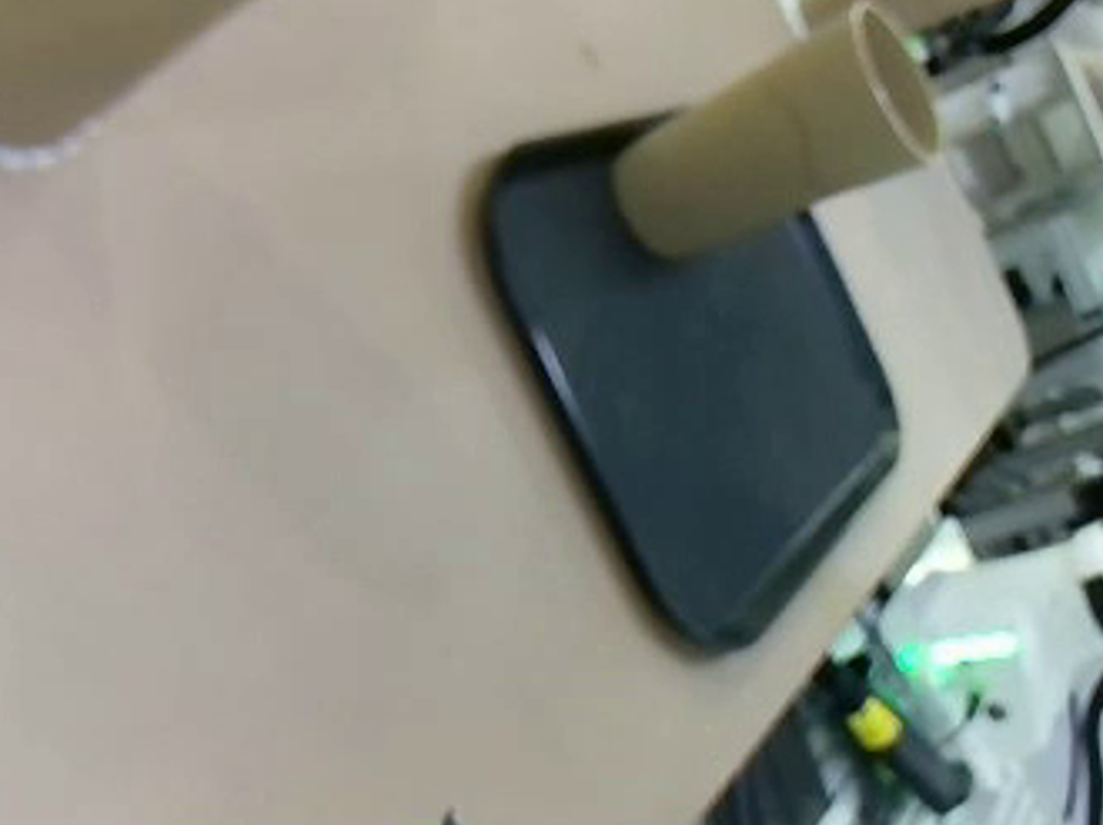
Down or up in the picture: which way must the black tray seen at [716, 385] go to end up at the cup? up
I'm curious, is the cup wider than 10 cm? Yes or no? no
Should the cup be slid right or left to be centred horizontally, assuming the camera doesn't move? left
